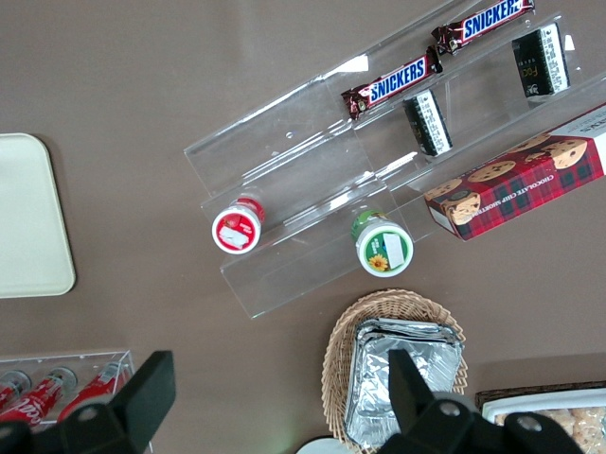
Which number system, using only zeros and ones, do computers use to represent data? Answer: The binary system
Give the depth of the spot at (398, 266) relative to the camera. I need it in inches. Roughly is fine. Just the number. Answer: 15
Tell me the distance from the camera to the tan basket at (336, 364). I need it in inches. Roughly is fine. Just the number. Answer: 24
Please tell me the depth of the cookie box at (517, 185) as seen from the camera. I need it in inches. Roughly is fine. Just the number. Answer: 14
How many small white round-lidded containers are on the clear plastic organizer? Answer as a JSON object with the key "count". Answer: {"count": 2}
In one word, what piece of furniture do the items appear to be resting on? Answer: Table
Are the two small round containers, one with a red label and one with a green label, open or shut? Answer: Shut, with lids on
